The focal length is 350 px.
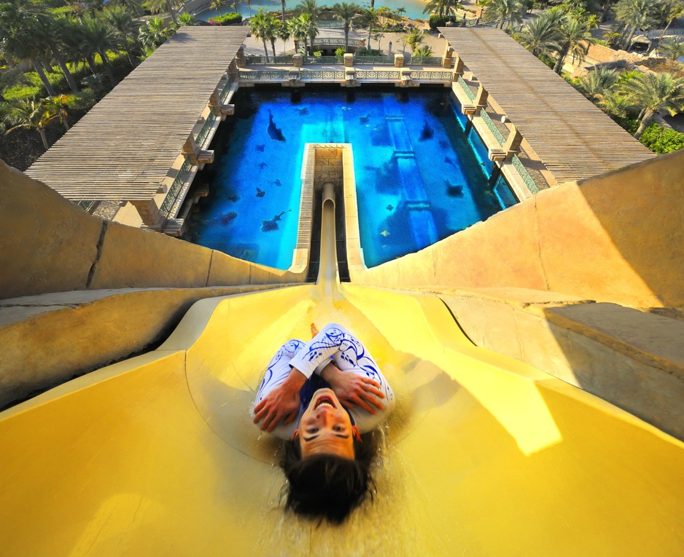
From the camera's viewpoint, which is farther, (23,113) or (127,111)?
(23,113)

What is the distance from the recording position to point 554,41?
724 inches

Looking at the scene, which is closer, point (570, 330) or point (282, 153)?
point (570, 330)

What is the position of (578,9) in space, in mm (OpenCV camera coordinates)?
(15148, -17226, 22422)

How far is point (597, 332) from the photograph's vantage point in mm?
1503

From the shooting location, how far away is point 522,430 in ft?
4.39

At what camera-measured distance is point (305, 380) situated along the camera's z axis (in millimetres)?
2025

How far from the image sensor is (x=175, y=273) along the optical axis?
2850mm

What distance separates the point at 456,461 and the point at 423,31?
29.1m

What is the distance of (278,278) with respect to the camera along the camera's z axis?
21.2 feet

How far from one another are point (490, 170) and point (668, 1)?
2350cm

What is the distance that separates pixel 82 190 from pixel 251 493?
912 centimetres

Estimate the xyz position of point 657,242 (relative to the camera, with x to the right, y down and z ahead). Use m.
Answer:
(1.73, -0.20, 1.92)

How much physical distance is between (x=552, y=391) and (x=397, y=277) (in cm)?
419

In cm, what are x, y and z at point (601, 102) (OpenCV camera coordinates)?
(1212, -823, 1633)

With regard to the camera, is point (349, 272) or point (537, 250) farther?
point (349, 272)

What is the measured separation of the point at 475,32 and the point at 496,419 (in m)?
19.1

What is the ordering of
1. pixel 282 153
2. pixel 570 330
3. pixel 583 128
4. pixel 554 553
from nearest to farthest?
1. pixel 554 553
2. pixel 570 330
3. pixel 583 128
4. pixel 282 153

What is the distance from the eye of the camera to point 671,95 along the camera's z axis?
13750 mm

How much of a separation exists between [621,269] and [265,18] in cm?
2225

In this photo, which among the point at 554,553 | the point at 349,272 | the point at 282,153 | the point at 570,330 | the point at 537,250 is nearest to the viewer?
the point at 554,553

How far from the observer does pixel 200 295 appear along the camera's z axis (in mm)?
2674

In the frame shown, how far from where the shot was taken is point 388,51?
23.0 metres
